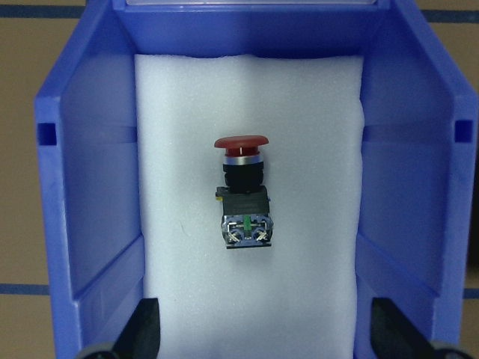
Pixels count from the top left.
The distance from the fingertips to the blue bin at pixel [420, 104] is 131 millimetres.
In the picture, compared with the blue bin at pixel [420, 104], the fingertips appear lower.
